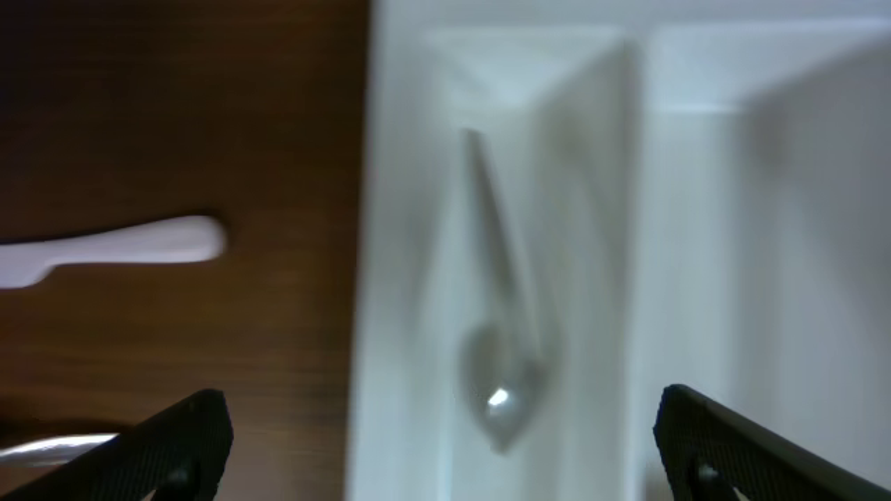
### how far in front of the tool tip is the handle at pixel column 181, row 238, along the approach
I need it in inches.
roughly 5.2 inches

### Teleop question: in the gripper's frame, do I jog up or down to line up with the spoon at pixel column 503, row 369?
down

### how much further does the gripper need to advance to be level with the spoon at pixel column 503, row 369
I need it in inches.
roughly 3.4 inches

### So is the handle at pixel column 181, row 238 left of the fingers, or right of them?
left

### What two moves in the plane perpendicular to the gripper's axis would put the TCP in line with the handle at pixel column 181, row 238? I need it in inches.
5.2 inches left / 0.8 inches down

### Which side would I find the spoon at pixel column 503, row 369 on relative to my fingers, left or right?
right

